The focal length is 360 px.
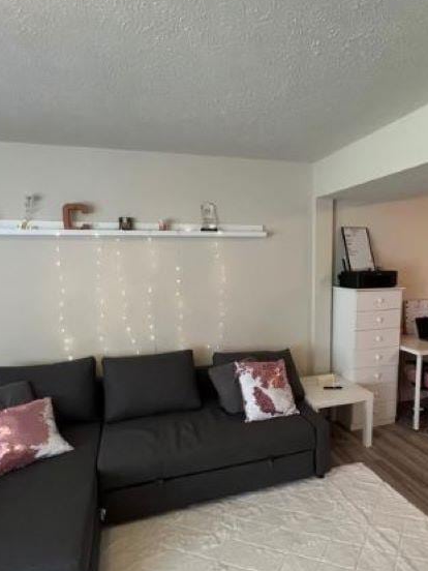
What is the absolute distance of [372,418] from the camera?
2979 millimetres

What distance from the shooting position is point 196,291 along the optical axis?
3.07 m

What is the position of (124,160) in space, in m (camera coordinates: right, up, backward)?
(-0.67, 0.94, -2.91)

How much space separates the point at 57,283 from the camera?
2838mm

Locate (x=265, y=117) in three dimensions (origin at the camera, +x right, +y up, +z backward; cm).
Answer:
(31, 97, -218)

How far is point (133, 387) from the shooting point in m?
2.60

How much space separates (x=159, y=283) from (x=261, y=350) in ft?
3.51

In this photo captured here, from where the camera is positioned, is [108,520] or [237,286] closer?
[108,520]

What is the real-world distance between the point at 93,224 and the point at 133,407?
1.39 meters

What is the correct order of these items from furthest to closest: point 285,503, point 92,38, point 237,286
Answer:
point 237,286, point 285,503, point 92,38

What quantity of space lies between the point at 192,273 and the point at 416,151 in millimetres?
1799

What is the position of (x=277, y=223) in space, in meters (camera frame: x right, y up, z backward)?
(0.58, 0.53, -3.24)

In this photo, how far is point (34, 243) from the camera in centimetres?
280

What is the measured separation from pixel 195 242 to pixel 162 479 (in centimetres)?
178

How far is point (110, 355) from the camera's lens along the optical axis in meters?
2.94

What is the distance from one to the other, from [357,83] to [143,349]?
91.3 inches

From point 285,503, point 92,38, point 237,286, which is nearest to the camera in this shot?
point 92,38

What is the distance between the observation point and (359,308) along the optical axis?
303 cm

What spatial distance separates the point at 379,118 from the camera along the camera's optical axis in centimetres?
217

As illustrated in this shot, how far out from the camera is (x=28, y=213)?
277 cm

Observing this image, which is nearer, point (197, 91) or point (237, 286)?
point (197, 91)

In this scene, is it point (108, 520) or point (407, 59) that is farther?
point (108, 520)

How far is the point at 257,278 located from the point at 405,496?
194cm
